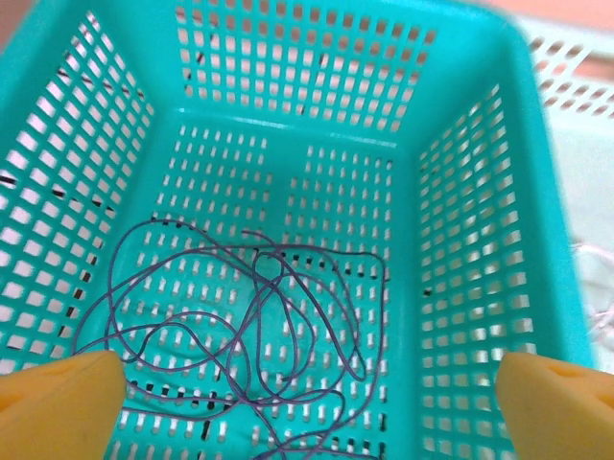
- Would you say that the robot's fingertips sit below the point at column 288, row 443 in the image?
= no
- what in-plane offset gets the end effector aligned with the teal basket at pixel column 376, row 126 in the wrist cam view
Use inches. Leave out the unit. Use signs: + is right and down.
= (+2.1, -0.6)
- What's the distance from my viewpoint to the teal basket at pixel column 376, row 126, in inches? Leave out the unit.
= 11.5
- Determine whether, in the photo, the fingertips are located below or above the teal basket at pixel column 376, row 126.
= below
